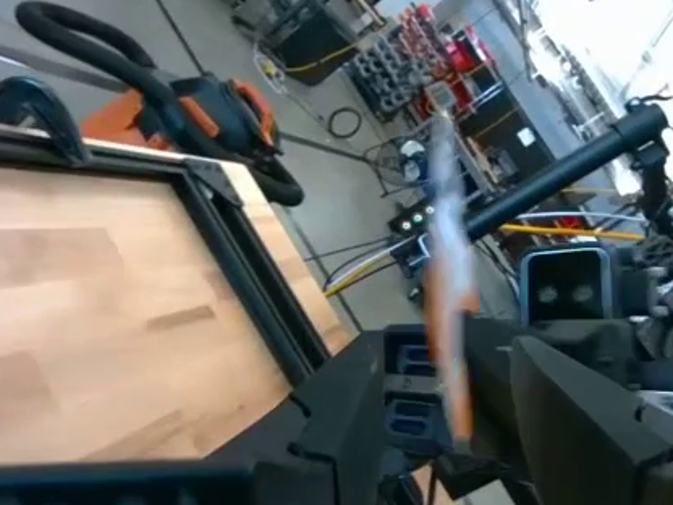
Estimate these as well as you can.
the depth at the surface at (21, 62), in metres? Number only.
=> 1.89
What's the range from the camera to the surface at (93, 131), in metres? Number only.
=> 1.58
Would you say the surface at (335, 410) sits under 0.05 m away from the camera? True or false?
=> False
Estimate depth: the surface at (431, 23). I need it in metres. Number only.
=> 4.86
Using depth, how far is the surface at (21, 62) from the surface at (93, 131), in metres? Number only.
=> 0.55
please estimate depth for the surface at (665, 373)
I need it in metres. Number only.
=> 0.19
Compute the depth of the surface at (353, 106) in camera coordinates. I need it in metres. Number only.
=> 5.11
